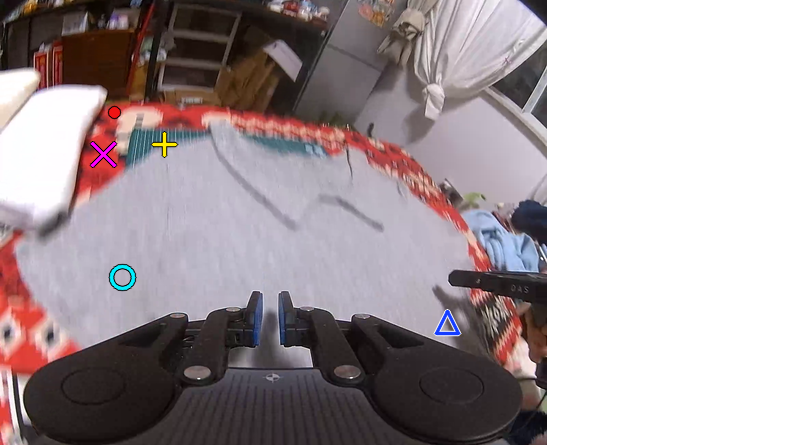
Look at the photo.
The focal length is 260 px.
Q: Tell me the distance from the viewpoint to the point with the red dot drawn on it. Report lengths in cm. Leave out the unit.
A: 30.0
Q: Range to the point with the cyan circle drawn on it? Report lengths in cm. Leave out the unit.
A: 16.6
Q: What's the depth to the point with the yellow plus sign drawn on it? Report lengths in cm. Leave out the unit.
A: 28.1
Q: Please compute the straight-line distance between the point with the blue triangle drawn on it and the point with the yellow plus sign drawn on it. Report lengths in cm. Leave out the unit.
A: 42.5
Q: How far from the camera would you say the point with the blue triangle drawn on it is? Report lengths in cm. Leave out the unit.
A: 26.0
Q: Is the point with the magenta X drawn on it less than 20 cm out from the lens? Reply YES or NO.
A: NO.
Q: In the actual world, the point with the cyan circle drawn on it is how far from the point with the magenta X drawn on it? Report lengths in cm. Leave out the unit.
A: 17.3
